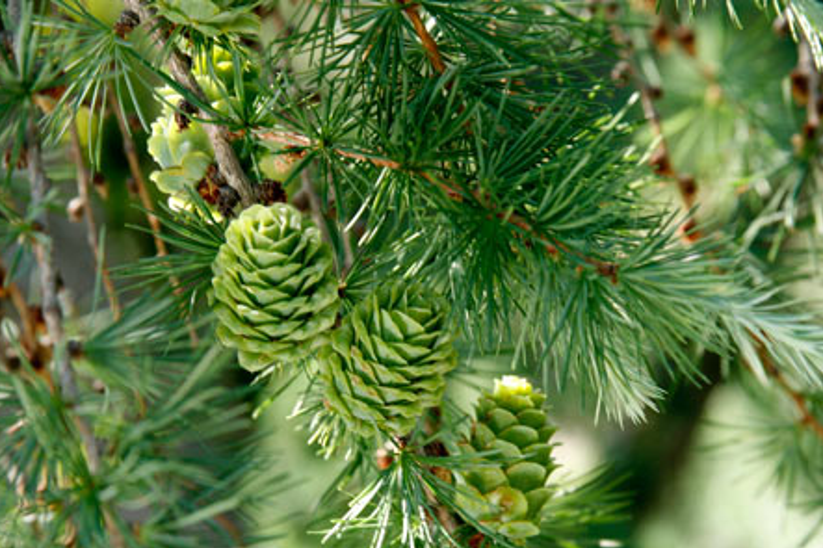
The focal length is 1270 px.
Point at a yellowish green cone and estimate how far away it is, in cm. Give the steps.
Location: (509, 459)
Edge pixels: (504, 534), (515, 378)
Apparent size = √((515 - 504)² + (534 - 378)²) = 156 px
True size ≈ 3.0 cm
Depth = focal length × true size / apparent size = 1270 × 3.0 / 156 = 24.4 cm
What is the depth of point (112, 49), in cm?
22.5
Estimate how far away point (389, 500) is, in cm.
23.1
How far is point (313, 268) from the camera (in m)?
0.22
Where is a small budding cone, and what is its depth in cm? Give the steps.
Location: (274, 287)
Edge pixels: (274, 205), (274, 363)
Apparent size = 363 - 205 = 158 px
True size ≈ 2.7 cm
Depth = focal length × true size / apparent size = 1270 × 2.7 / 158 = 21.7 cm
